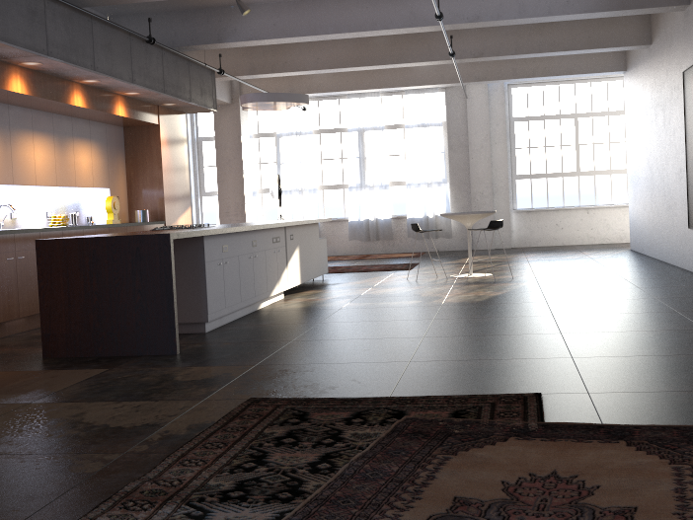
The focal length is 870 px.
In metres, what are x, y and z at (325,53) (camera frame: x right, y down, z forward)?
(-0.36, -3.50, 14.77)

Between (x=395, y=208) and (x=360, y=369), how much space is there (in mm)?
14770

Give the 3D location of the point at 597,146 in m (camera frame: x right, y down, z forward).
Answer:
(5.73, -2.59, 19.74)

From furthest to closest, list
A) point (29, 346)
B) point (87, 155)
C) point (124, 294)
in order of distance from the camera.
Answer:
point (87, 155) > point (29, 346) > point (124, 294)

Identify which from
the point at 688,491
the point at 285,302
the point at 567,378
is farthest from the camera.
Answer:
the point at 285,302

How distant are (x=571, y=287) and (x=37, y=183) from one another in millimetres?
6447

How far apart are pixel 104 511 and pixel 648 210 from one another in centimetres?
1335

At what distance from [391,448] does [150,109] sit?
31.1ft

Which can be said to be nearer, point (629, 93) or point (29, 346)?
point (29, 346)

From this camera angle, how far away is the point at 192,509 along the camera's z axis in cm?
318

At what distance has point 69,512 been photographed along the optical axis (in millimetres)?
3308

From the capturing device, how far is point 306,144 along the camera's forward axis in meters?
20.6

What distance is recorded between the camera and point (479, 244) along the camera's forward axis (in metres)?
20.0

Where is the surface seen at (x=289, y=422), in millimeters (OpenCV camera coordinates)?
(-284, 819, 4428)

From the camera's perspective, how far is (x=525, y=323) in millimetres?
7644

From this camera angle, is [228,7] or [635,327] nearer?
[635,327]

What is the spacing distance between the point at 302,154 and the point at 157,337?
46.0ft

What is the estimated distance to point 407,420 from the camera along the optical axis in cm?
428

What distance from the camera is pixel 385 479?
11.1 feet

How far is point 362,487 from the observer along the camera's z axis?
331 centimetres

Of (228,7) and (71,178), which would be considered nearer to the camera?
(71,178)

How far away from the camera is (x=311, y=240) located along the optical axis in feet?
41.1

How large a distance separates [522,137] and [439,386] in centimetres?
1566
